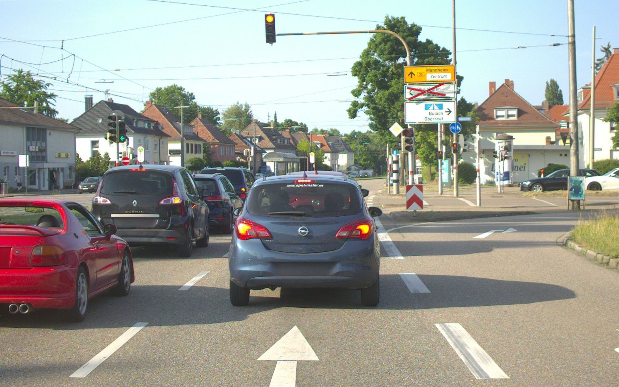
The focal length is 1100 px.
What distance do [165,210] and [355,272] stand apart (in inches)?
300

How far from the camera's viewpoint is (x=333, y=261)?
11.9 meters

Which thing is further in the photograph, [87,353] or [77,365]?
[87,353]

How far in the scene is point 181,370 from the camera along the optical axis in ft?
28.0

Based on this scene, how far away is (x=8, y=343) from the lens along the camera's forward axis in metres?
9.58

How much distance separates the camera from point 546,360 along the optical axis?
9.12 metres

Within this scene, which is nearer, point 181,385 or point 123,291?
point 181,385

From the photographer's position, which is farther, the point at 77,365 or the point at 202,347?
the point at 202,347

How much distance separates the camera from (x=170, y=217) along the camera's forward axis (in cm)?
1900

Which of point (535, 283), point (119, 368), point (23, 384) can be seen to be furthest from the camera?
point (535, 283)

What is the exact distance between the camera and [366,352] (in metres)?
9.38

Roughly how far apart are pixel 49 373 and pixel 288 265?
156 inches

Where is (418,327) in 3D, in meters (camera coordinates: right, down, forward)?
(1.09, 1.34, 10.83)

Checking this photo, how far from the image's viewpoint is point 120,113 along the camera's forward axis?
4405 cm

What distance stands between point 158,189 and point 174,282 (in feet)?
13.5

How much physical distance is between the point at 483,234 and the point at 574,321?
15537mm

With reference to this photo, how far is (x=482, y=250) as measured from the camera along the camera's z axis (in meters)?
21.2

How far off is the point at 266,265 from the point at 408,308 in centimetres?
167

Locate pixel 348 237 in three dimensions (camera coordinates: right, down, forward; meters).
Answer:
(0.45, 0.52, 11.98)

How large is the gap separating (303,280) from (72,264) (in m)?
2.51

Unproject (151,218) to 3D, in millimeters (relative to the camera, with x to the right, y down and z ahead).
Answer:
(-2651, 488, 18780)

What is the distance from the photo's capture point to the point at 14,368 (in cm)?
850

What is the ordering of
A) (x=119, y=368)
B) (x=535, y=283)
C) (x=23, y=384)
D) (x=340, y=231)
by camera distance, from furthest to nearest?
(x=535, y=283) > (x=340, y=231) > (x=119, y=368) > (x=23, y=384)
